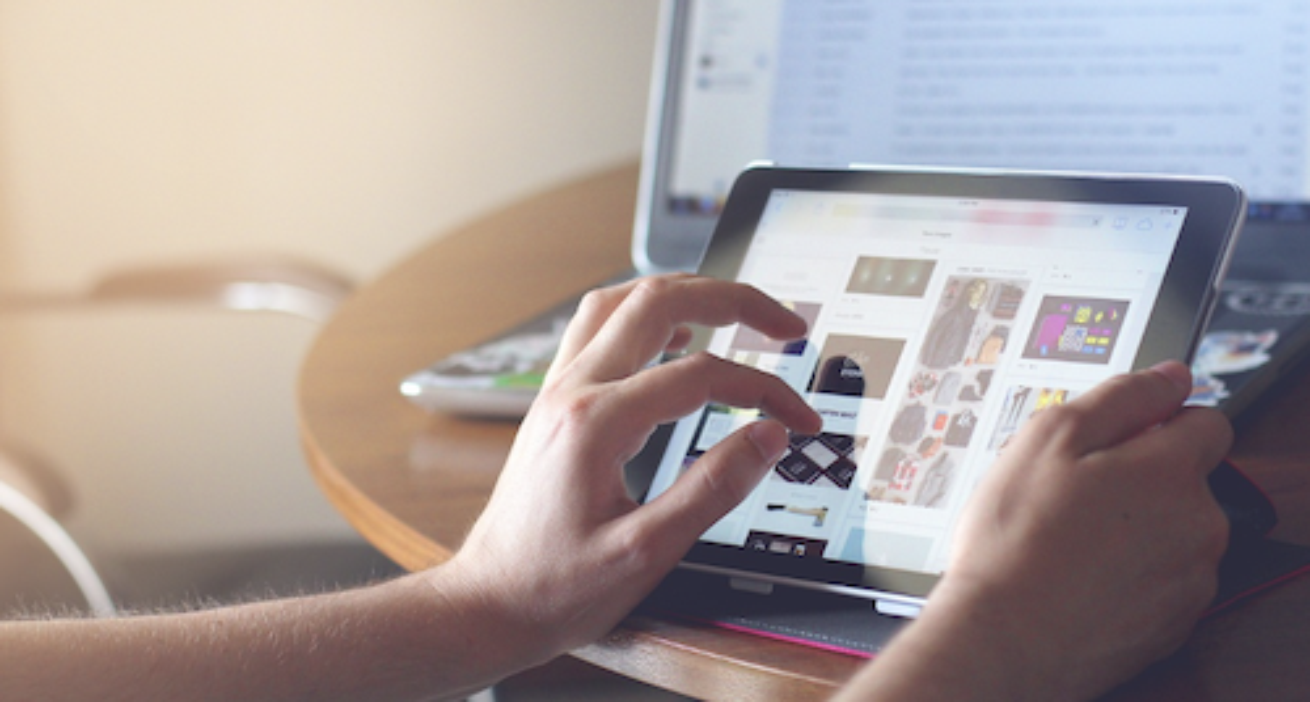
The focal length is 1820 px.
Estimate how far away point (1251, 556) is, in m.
0.589
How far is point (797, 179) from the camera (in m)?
0.678
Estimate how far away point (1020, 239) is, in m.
0.626
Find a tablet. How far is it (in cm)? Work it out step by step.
Pixel: (934, 347)
Edges: (651, 498), (1206, 179)
Apparent size = √((1206 − 651)² + (498 − 179)²) = 640 px
Actual size ≈ 21.5 cm
Depth = focal length × actual size ÷ apparent size = 1820 × 21.5 ÷ 640 = 61.1 cm
